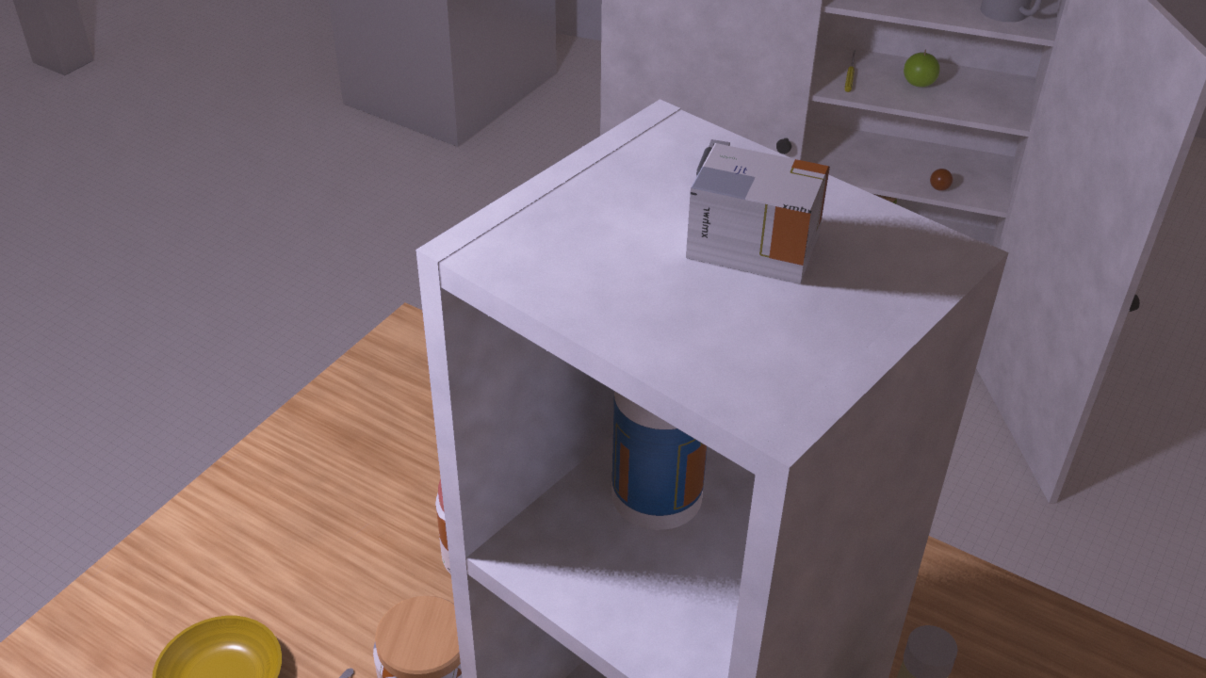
Depth comparison of the jar at pixel (418, 640) and the box at pixel (756, 212): the farther is the jar.
The range from the camera to the spot at pixel (940, 270) is 689 mm.
In this image, the depth of the spot at pixel (848, 193) is roughly 744 mm.
The z-distance from the camera to the spot at pixel (1181, 559) is 2074 mm.
In this image, the depth of the spot at pixel (301, 355) is roughly 2424 mm.
The spot at pixel (744, 474) has a depth from the camera of 918 mm.
